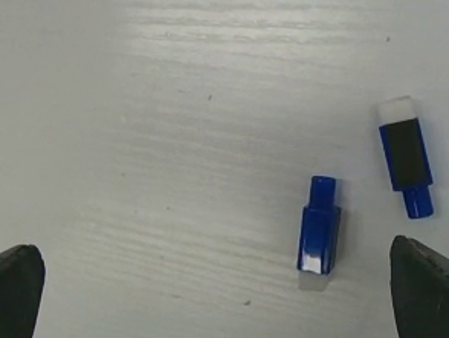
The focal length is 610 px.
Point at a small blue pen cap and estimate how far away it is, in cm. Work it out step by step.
Pixel: (321, 216)
Endpoints: (314, 272), (326, 176)
Apparent size = sqrt((326 - 314)^2 + (272 - 176)^2) = 97 px
Real size ≈ 3.4 cm
Distance from the camera = focal length * real size / apparent size = 610 * 3.4 / 97 = 21.4 cm
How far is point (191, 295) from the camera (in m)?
0.24
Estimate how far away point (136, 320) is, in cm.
25.0
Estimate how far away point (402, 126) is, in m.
0.20
